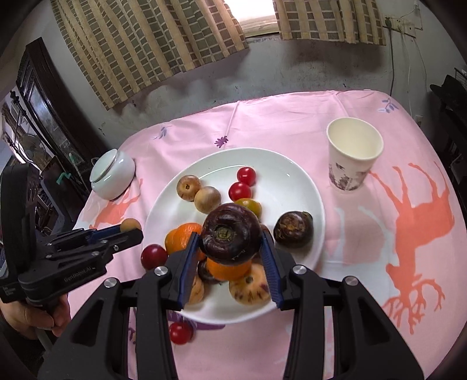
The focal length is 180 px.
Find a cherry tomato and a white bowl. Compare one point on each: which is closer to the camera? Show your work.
Cherry tomato: at (245, 174), depth ≈ 25.8 cm
White bowl: at (112, 173), depth ≈ 36.1 cm
Depths: 25.8 < 36.1
Closer: cherry tomato
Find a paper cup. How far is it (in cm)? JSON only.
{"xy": [355, 143], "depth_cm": 18.9}
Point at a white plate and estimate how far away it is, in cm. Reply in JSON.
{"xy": [284, 188], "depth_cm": 24.5}
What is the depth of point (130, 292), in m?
0.064
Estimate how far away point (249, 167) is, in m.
0.264
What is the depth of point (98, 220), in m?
0.373
